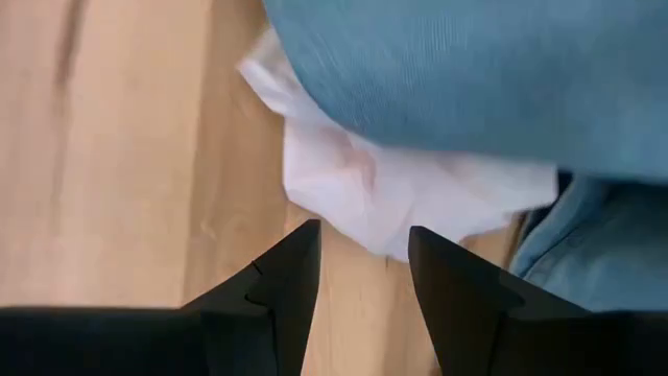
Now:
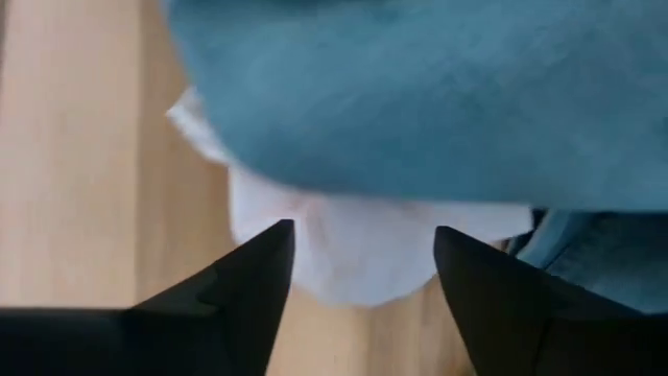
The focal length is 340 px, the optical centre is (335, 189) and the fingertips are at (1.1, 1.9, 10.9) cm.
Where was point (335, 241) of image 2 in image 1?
[384, 196]
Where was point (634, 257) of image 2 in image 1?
[636, 236]
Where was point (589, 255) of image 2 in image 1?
[597, 232]
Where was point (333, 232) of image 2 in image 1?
[379, 189]
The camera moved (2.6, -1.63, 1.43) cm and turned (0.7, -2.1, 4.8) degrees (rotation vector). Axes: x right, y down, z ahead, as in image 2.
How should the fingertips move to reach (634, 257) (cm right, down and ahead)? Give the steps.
Match in image 1: (636, 236)
Lens distortion: small
With the camera's turn undone = (636, 236) rotated by (-0.7, 2.1, -4.8) degrees = (663, 215)
Shift in y = 215 − 257 = -42 px
Pixels from centre = 215 − 189 = 26 px
Depth = (focal length × move down − pixels from centre × move ahead) ÷ shift = (340 × (-1.63) − 26 × 1.43) ÷ (-42) = (-554.2 − 37.18) ÷ (-42) = -591.38 ÷ (-42) = 14.1 cm
Right of the camera ≈ 12.6 cm
Down from the camera ≈ 2.9 cm
From the fingertips = (right, down, depth) − fingertips = (12.6, 2.9, 14.1) − (1.1, 1.9, 10.9) = (11.5, 1.0, 3.2) cm
Is that point where the fingertips would close? no
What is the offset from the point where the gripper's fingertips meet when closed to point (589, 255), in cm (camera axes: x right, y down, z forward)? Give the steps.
Match in image 1: (597, 232)
Lens distortion: small
With the camera's turn undone = (597, 232) rotated by (-0.7, 2.1, -4.8) degrees = (621, 214)
Shift in y = 214 − 255 = -41 px
Pixels from centre = 214 − 189 = 25 px
Depth = (focal length × move down − pixels from centre × move ahead) ÷ shift = (340 × (-1.63) − 25 × 1.43) ÷ (-41) = (-554.2 − 35.75) ÷ (-41) = -589.95 ÷ (-41) = 14.4 cm
Right of the camera ≈ 10.9 cm
Down from the camera ≈ 2.9 cm
From the fingertips = (right, down, depth) − fingertips = (10.9, 2.9, 14.4) − (1.1, 1.9, 10.9) = (9.8, 1.0, 3.5) cm
Is that point where the fingertips would close? no
